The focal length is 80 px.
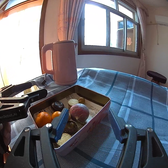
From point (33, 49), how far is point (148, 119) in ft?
4.22

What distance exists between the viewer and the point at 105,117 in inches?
8.39

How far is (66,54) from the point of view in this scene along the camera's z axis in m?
0.37

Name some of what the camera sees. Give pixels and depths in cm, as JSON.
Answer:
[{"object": "tray", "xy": [100, 120], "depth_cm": 19.1}, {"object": "reddish fruit", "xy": [79, 112], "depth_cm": 17.8}]

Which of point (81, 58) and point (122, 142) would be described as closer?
point (122, 142)

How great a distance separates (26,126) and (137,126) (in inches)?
12.81

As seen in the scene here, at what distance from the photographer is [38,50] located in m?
0.89

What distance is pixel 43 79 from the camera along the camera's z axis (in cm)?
43.9

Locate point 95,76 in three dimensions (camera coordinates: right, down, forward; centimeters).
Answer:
(6.3, -4.1, 43.7)

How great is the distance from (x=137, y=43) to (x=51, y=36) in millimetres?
2115

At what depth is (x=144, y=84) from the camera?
12.21 inches

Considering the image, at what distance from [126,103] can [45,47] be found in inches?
17.68

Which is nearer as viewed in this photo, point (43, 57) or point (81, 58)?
point (43, 57)

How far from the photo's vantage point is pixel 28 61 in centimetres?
88.9

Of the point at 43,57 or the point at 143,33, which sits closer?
the point at 43,57

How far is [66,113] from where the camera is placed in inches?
4.18

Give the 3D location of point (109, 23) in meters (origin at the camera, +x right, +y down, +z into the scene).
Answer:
(0.469, -1.184, 1.139)

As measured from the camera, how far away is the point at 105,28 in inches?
47.29
